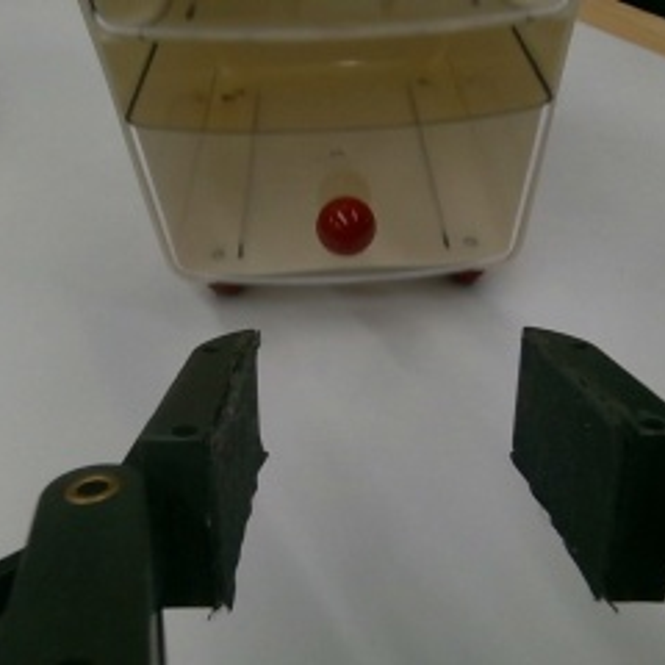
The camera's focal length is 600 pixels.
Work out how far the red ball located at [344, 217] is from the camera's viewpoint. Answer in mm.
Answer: That's 174mm.
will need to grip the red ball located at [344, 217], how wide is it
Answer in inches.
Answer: Just about 0.7in.
